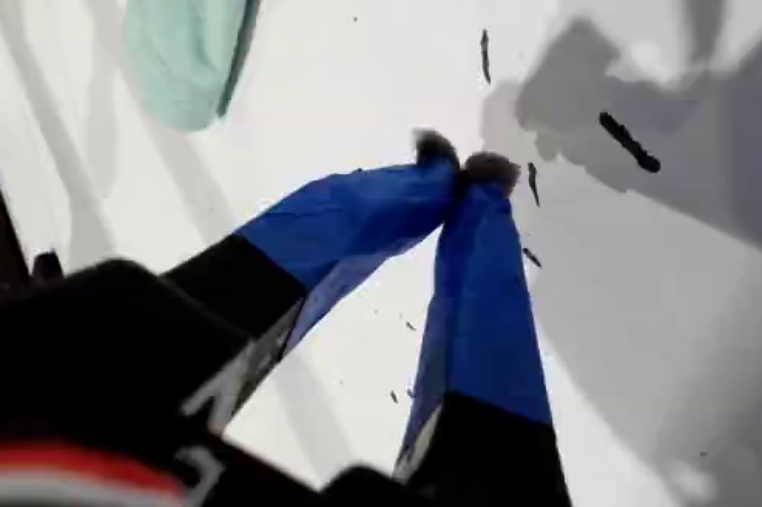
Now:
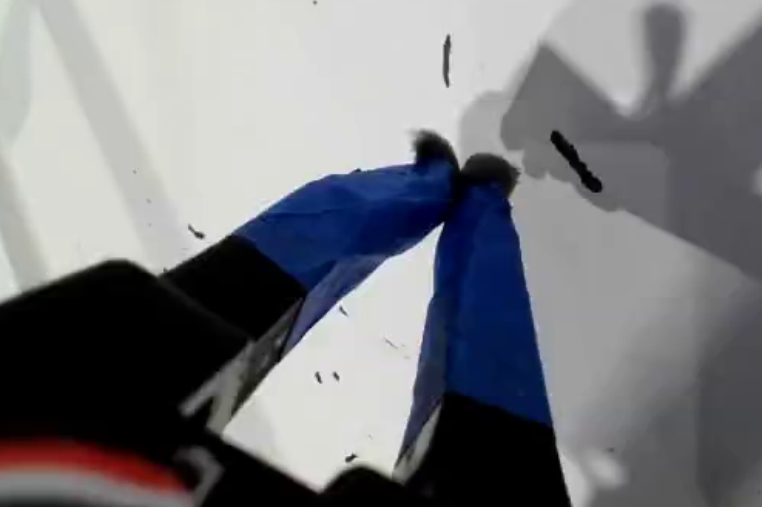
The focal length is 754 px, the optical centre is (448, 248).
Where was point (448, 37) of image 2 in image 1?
[484, 33]
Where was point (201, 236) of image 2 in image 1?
hidden
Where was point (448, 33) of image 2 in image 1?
[484, 28]
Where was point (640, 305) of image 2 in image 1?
[713, 292]
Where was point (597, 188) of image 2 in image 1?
[655, 168]
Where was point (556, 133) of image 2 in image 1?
[604, 114]
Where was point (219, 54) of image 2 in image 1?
[275, 85]
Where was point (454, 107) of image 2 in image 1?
[497, 102]
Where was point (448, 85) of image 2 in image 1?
[488, 81]
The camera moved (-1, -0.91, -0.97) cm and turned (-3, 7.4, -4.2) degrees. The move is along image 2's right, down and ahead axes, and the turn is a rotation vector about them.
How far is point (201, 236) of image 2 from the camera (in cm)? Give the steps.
Match in image 1: hidden, so can't triangulate
Depth ≈ 29.8 cm
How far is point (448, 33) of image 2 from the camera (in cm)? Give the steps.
Match in image 1: (484, 28)
Lens distortion: small
Without the rotation = (484, 28) rotated by (3, -7.4, 4.2) degrees = (404, -16)
Shift in y = -16 - 33 = -49 px
Pixels from centre = -16 - 248 = -264 px
Depth = (focal length × move down - pixels from centre × move ahead) / shift = (754 × (-0.91) - (-264) × (-0.97)) / (-49) = (-686.14 - 256.08) / (-49) = -942.22 / (-49) = 19.2 cm
